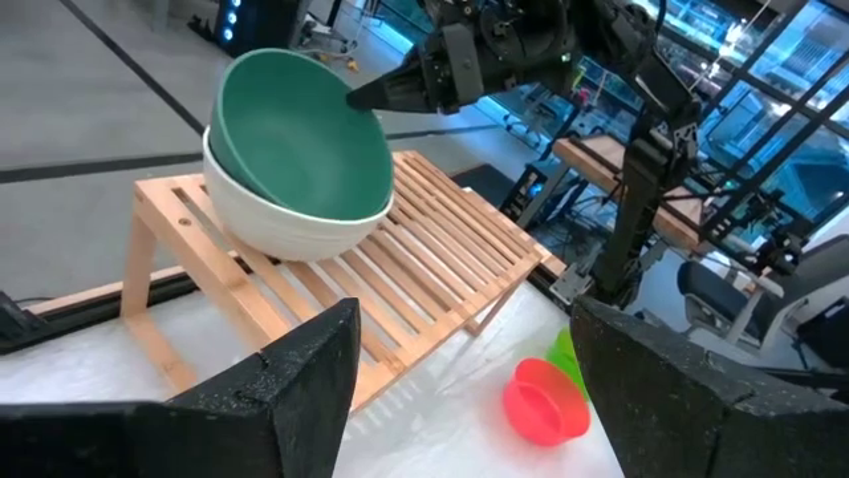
The horizontal offset in the image from the tool tip to the cream bowl seen at (287, 218) is 11 cm left.
In the pointing direction, the distance still to close between the jaws and the cream bowl seen at (287, 218) is 18 cm.
